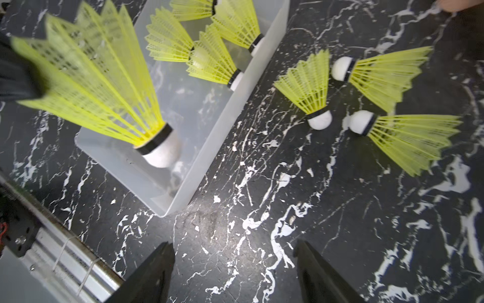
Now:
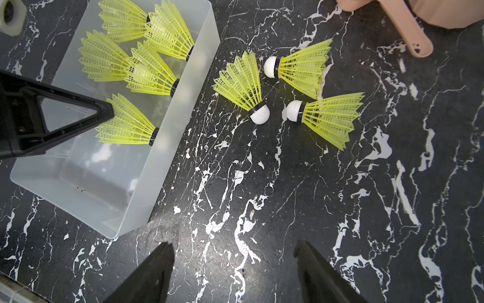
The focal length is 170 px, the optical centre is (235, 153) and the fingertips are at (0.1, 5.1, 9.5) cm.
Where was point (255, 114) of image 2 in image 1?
[316, 119]
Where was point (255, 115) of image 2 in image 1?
[315, 120]
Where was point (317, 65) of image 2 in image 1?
[404, 76]
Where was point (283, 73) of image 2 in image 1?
[356, 78]
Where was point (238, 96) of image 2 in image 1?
[301, 97]
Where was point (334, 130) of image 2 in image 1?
[411, 154]
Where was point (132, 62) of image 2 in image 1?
[194, 45]
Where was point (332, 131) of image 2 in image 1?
[406, 154]
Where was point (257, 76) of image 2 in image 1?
[327, 78]
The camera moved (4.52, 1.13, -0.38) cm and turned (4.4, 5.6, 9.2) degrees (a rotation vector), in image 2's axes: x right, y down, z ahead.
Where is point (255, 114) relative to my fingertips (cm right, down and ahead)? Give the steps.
Match in image 1: (316, 119)
Lens distortion: small
Corrected for the turn = (316, 119) rotated by (-4.4, -5.6, -9.2) degrees = (291, 123)
Parallax in x = 291 - 255 = 36 px
Pixels from centre = 291 - 235 = 56 px
Depth = (focal length * move right - pixels from centre * move ahead) / parallax = (170 * 4.52 - 56 * (-0.38)) / 36 = (768.4 - (-21.28)) / 36 = 789.68 / 36 = 21.9 cm
Right of the camera ~ 2.7 cm
Down from the camera ~ -4.7 cm
From the fingertips = (right, down, depth) - fingertips = (2.7, -4.7, 21.9) - (0.1, 5.1, 9.5) = (2.6, -9.8, 12.4) cm
If I closed now, would that point be between the fingertips? no
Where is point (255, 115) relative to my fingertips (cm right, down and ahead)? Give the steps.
Match in image 1: (315, 120)
Lens distortion: small
Corrected for the turn = (315, 120) rotated by (-4.4, -5.6, -9.2) degrees = (290, 124)
Parallax in x = 290 - 255 = 35 px
Pixels from centre = 290 - 235 = 55 px
Depth = (focal length * move right - pixels from centre * move ahead) / parallax = (170 * 4.52 - 55 * (-0.38)) / 35 = (768.4 - (-20.9)) / 35 = 789.3 / 35 = 22.6 cm
Right of the camera ~ 2.7 cm
Down from the camera ~ -4.7 cm
From the fingertips = (right, down, depth) - fingertips = (2.7, -4.7, 22.6) - (0.1, 5.1, 9.5) = (2.6, -9.8, 13.1) cm
If I closed now, would that point be between the fingertips? no
